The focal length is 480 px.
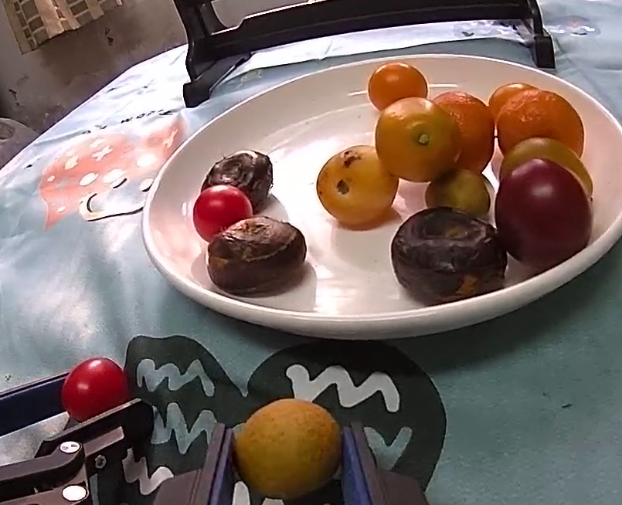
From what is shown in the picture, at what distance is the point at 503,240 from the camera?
6.54 inches

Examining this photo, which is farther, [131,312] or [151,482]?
[131,312]

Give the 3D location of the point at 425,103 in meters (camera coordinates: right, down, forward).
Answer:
(0.048, -0.063, 0.190)

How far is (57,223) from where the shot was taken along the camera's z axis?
0.338 meters

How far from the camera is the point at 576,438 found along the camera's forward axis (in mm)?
128

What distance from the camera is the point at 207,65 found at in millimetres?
490

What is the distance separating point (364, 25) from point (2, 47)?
1.410 meters

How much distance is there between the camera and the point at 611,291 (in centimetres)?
16.8

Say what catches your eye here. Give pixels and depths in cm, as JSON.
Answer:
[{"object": "round yellow fruit", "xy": [288, 448], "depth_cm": 10.7}, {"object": "dark wooden stand", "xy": [352, 8], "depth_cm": 43.9}, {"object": "red cherry tomato", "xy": [95, 390], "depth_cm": 17.8}, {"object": "white plate", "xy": [375, 328], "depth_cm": 14.6}]

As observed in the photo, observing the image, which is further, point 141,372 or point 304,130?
point 304,130

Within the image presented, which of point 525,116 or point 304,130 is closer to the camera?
point 525,116

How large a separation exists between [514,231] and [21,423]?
214 millimetres

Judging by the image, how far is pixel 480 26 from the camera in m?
0.471

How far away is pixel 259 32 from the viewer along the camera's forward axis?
475 millimetres

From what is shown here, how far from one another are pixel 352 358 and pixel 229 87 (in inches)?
14.86

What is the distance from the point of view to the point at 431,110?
0.186m

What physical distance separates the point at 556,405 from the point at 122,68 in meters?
1.386

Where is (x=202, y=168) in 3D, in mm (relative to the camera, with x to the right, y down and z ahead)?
(-67, -54, 290)
